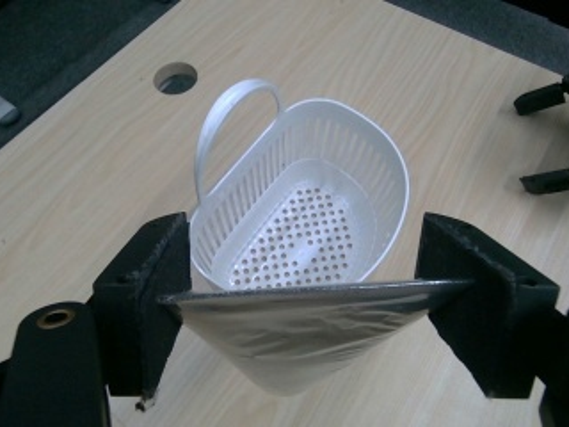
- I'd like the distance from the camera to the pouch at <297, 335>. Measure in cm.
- 8.0 cm
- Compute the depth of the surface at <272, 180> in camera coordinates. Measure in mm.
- 332 mm
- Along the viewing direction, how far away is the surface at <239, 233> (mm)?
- 325 mm
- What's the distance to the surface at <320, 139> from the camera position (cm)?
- 32.3 cm
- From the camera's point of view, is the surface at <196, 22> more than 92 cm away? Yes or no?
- no
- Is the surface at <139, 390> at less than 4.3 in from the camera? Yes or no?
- yes
